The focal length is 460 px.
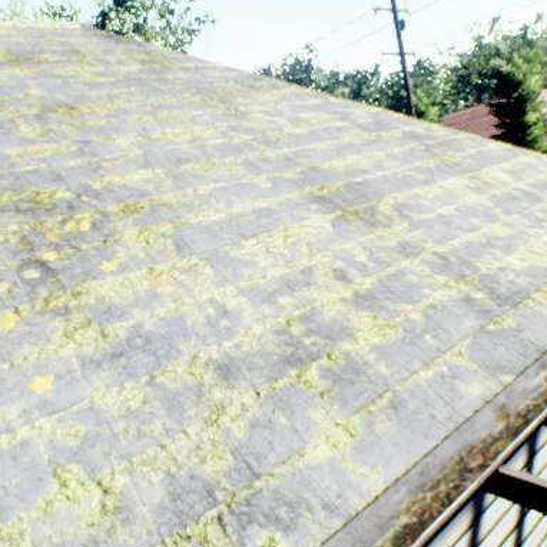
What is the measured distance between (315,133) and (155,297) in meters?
3.33

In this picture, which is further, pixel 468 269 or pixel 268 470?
pixel 468 269

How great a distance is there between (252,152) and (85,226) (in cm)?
207

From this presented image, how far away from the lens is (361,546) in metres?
2.12

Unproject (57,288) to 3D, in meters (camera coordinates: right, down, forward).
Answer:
(-1.24, 0.09, 2.48)

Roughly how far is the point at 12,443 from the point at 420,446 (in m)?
1.90

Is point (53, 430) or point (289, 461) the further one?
point (289, 461)

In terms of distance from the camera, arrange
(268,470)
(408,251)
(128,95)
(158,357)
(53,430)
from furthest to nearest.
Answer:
1. (128,95)
2. (408,251)
3. (158,357)
4. (268,470)
5. (53,430)

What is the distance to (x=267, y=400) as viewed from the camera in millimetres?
2345

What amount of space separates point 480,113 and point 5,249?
4358 cm

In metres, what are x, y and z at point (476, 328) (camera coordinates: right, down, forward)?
(1.30, 0.36, 3.28)

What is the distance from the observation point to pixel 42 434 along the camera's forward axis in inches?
73.1

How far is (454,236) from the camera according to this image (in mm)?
4190

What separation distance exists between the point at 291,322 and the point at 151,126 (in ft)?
8.80

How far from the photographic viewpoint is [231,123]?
490 centimetres

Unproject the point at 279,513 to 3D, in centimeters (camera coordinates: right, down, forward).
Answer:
(1, 98, 194)

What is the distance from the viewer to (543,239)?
15.0 feet

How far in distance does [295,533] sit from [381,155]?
13.8 feet

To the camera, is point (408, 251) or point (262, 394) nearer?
point (262, 394)

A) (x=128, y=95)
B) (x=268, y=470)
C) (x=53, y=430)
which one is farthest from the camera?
(x=128, y=95)

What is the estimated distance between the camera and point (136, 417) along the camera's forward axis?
2053mm

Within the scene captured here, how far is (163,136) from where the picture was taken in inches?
168

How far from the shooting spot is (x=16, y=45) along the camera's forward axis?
17.0ft
